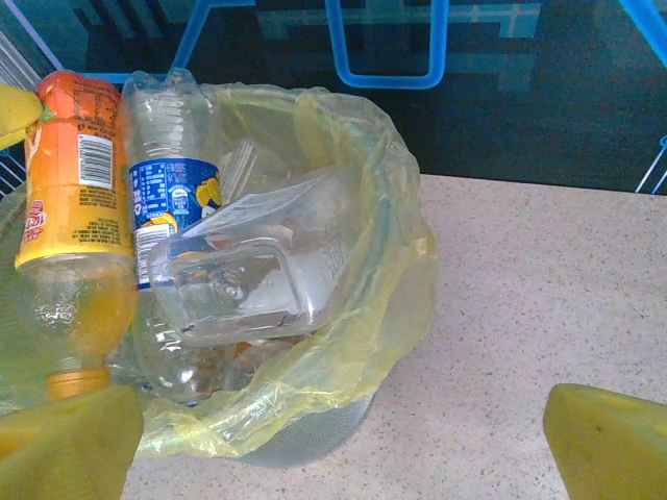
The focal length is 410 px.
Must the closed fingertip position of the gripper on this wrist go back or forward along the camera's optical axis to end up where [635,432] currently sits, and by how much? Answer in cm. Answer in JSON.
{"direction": "back", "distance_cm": 2.5}

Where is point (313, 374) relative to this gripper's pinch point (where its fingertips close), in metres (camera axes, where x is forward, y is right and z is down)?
(0.085, -0.011, 0.018)

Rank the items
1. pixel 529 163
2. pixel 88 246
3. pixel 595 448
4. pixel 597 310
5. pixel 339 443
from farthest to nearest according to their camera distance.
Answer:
pixel 529 163 > pixel 597 310 > pixel 339 443 > pixel 88 246 > pixel 595 448

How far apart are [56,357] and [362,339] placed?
16.9cm

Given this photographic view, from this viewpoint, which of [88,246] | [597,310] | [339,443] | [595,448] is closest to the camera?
[595,448]

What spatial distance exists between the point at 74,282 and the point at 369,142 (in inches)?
7.37

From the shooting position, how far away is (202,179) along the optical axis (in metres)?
0.264

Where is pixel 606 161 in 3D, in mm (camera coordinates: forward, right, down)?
(508, 341, -116)

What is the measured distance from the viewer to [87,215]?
0.766 feet

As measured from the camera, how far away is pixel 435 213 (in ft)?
1.859

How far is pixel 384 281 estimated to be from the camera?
20.2cm

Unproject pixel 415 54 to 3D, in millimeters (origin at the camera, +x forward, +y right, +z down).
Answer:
(466, 92, -230)

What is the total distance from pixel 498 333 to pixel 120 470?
1.440 ft

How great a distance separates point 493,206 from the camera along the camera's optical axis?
1.826 ft

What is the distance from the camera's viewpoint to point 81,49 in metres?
0.599

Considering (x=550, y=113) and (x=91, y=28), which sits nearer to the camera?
(x=550, y=113)

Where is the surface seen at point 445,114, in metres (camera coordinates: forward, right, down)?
(0.519, 0.141, -0.179)

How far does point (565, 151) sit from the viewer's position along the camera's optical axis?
51.3 centimetres

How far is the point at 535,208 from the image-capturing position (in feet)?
1.782

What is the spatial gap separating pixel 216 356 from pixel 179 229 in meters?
0.079

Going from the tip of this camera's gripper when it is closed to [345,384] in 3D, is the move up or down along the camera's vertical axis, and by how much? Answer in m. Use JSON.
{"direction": "down", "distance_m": 0.024}

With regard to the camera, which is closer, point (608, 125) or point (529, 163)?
point (608, 125)

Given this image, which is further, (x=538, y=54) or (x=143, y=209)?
(x=538, y=54)

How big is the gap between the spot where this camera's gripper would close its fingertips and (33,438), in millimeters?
58

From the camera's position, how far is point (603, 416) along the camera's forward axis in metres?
0.075

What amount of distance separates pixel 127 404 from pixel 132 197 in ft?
0.657

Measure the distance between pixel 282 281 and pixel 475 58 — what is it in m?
0.376
